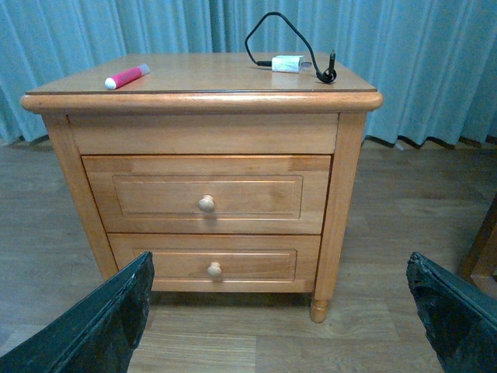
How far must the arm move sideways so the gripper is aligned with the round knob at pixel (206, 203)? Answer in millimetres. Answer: 74 millimeters left
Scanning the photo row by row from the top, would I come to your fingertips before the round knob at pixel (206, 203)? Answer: no
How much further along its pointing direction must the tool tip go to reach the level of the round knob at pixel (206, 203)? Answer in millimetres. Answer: 323 millimeters
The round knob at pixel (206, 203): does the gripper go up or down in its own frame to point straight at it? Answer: down
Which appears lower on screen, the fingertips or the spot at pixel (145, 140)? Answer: the fingertips
